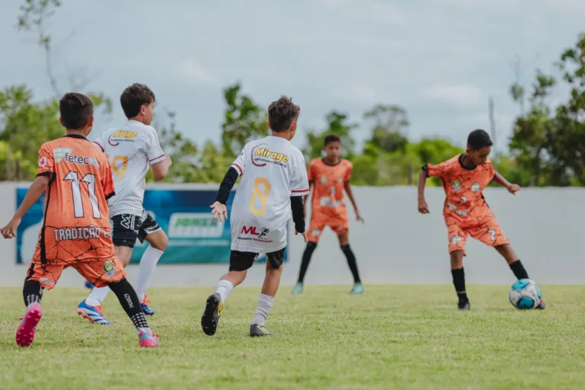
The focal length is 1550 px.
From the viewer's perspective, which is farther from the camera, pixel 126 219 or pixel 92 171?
pixel 126 219

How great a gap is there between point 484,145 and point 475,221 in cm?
92

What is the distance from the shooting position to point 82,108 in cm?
1013

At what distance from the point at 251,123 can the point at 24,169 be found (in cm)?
1164

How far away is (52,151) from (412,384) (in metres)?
3.36

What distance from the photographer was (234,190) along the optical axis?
2825 centimetres

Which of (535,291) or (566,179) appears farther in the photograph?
(566,179)

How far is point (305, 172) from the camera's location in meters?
11.2

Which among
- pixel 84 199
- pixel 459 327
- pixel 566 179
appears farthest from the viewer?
pixel 566 179

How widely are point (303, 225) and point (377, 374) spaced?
11.5 feet

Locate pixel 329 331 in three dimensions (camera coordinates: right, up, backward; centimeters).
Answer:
(27, -101, -1152)

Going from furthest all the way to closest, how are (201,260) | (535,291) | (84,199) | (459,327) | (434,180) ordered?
(434,180) > (201,260) > (535,291) > (459,327) > (84,199)

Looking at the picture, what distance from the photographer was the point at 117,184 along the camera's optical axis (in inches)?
517

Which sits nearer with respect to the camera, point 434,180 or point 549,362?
point 549,362

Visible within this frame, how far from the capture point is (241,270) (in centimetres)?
1113

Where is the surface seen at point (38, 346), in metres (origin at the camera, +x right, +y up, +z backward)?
(-1.61, -0.96, -9.86)

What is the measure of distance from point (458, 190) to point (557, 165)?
25.3m

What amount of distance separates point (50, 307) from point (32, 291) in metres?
6.82

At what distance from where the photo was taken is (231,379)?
7551mm

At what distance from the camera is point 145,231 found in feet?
47.0

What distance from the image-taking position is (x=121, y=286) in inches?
391

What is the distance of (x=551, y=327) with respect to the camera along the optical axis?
1219 cm

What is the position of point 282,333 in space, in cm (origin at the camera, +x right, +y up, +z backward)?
(-8, -101, -1139)
